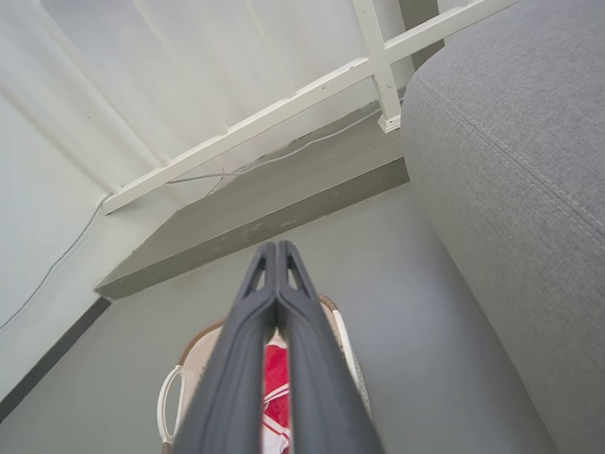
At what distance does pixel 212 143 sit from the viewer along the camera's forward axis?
30.95 inches

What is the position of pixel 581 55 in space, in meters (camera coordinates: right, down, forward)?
(0.224, -0.138, 0.262)

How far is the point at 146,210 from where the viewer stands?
3.197ft

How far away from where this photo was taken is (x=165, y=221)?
1027mm

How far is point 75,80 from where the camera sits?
29.33 inches

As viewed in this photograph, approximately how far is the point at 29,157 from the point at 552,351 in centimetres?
104.8

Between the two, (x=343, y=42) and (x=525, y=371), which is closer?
(x=525, y=371)

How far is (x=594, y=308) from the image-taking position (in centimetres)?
19.7

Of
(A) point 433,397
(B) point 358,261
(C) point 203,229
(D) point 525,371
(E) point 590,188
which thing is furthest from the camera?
(C) point 203,229

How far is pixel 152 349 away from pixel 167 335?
0.052m

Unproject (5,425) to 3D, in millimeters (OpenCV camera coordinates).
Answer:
(-848, 575, 759)

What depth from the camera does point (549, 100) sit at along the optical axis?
0.846ft

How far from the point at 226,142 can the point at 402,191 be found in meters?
0.448

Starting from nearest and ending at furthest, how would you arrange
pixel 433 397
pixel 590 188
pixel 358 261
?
pixel 590 188, pixel 433 397, pixel 358 261

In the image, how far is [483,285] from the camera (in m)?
0.344

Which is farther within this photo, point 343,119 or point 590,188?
point 343,119

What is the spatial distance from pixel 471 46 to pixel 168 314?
82.3 centimetres

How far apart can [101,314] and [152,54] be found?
0.825 m

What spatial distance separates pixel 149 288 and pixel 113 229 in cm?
22.1

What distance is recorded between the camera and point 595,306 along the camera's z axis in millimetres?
197

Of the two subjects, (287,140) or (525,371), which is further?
(287,140)

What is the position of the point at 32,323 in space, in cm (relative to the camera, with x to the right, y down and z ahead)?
(-78.6, 28.5, 80.0)

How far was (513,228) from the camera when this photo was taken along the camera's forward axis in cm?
25.7
